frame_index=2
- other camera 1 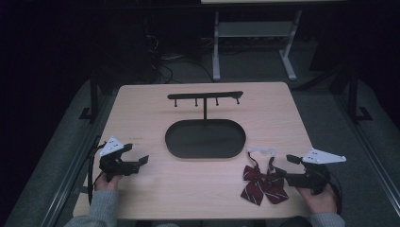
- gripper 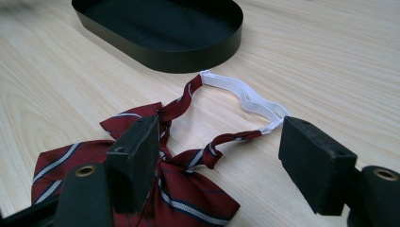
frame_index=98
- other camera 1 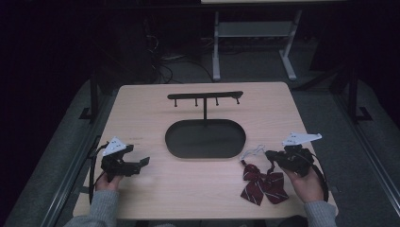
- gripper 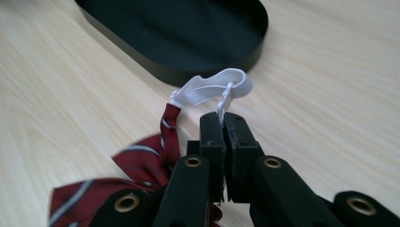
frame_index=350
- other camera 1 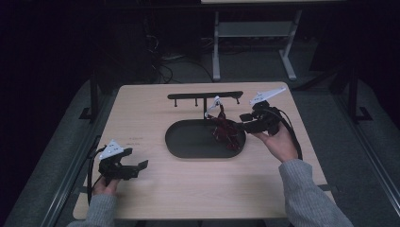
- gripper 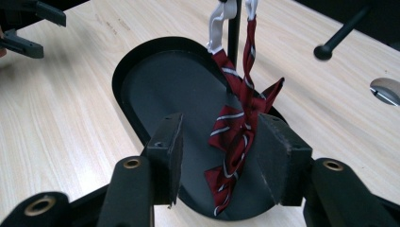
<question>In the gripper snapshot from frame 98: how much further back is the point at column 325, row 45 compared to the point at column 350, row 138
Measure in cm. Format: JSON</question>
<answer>{"answer_cm": 6.1}</answer>
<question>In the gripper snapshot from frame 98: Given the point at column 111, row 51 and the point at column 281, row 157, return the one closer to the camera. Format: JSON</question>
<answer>{"answer": "point at column 281, row 157"}</answer>
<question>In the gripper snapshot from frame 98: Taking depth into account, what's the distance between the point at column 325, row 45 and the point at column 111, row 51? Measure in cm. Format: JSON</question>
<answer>{"answer_cm": 26.1}</answer>
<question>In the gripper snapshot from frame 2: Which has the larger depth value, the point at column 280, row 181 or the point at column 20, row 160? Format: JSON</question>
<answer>{"answer": "point at column 20, row 160"}</answer>
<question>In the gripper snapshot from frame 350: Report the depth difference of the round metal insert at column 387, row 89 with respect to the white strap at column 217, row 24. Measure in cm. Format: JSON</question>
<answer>{"answer_cm": 12.7}</answer>
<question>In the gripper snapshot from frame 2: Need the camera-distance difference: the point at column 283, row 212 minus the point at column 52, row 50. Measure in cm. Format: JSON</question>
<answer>{"answer_cm": -14.7}</answer>
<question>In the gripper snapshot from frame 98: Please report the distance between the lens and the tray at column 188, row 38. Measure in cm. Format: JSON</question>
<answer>{"answer_cm": 25.7}</answer>
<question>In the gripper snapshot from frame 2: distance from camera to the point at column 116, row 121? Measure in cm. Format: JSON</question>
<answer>{"answer_cm": 18.1}</answer>
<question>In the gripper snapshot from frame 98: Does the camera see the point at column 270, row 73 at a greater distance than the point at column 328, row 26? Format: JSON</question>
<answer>{"answer": false}</answer>
